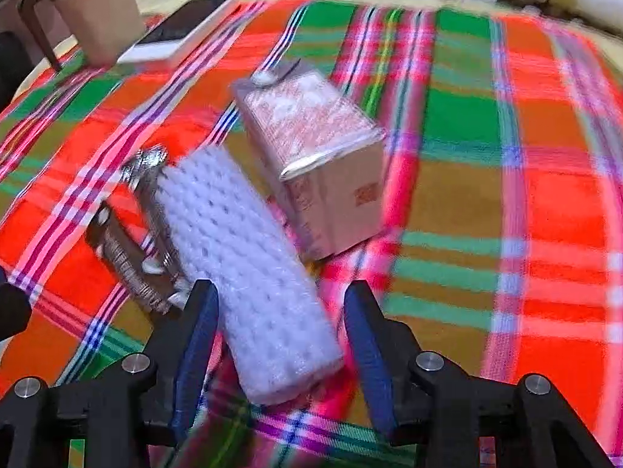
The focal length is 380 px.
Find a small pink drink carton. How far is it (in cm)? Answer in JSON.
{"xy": [317, 155], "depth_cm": 11.9}
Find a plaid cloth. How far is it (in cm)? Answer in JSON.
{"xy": [498, 221], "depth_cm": 13.9}
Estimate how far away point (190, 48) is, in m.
0.31
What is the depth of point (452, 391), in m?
0.06
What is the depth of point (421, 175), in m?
0.17
